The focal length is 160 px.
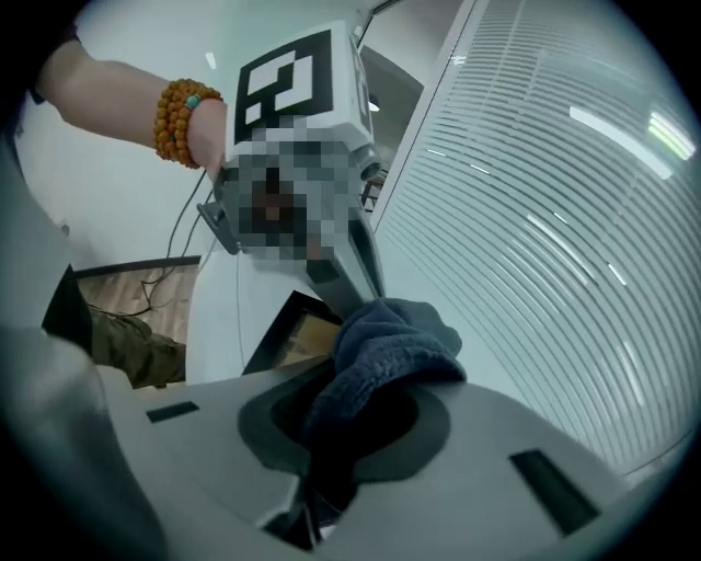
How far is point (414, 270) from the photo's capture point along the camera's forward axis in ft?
1.661

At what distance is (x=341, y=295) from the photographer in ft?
0.325

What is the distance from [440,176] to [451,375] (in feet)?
1.660

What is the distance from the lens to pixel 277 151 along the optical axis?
0.055m

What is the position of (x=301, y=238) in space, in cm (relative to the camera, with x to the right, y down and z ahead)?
(-2.5, -2.0, 8.1)

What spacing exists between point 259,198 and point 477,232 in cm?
45.4

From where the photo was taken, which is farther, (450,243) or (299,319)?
(450,243)

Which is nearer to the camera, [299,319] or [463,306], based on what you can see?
[299,319]

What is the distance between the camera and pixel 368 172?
4.06 inches

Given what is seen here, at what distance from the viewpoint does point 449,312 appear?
0.421 metres

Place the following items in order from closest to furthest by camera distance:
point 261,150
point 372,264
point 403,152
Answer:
point 261,150 → point 372,264 → point 403,152

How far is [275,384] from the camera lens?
61 millimetres

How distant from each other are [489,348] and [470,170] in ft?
1.492

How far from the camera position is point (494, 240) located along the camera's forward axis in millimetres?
310

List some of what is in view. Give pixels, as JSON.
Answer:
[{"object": "bunched cloth", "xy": [383, 348]}]

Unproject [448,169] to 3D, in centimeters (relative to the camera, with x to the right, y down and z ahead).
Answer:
(26.9, -29.7, 36.9)

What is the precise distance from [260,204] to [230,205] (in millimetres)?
19

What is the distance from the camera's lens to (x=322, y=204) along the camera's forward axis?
75mm
